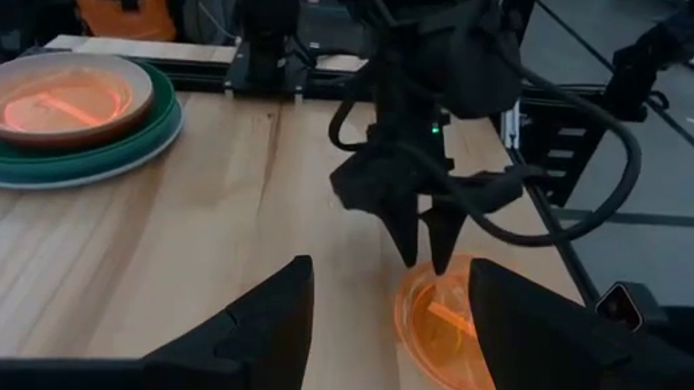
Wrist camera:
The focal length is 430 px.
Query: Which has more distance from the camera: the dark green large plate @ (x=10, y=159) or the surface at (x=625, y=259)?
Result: The surface at (x=625, y=259).
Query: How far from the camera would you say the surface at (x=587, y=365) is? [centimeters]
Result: About 6.0 cm.
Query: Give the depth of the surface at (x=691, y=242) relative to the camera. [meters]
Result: About 1.860 m.
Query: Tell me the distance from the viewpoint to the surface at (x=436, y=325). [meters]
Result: About 0.391 m.
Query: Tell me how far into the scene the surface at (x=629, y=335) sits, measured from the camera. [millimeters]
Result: About 65 mm.
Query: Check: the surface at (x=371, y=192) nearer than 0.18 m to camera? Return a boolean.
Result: False
